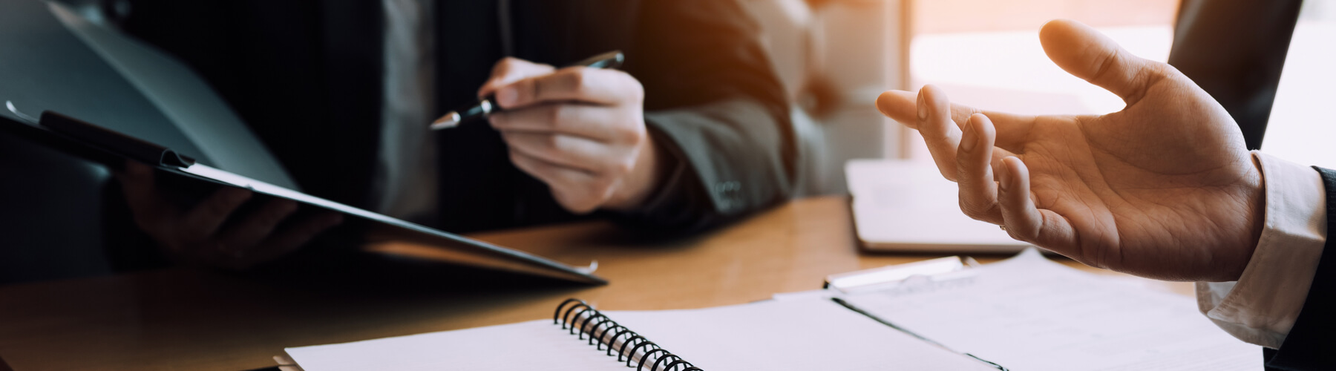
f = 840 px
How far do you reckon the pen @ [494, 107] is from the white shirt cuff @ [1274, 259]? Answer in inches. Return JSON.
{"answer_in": 16.8}
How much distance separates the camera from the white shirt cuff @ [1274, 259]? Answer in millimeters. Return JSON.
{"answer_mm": 343}
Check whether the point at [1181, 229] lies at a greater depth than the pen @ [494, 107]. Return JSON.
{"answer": false}
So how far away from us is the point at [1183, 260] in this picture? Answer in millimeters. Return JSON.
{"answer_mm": 346}
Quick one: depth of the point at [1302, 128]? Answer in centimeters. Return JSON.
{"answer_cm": 54.4}
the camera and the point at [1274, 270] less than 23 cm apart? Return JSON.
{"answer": false}
